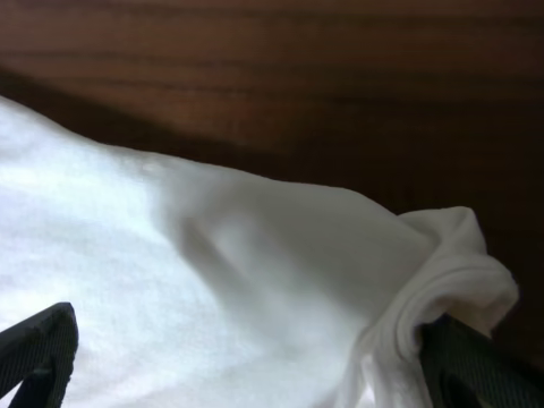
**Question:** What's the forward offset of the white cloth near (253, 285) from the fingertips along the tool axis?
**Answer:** Around 25 mm.

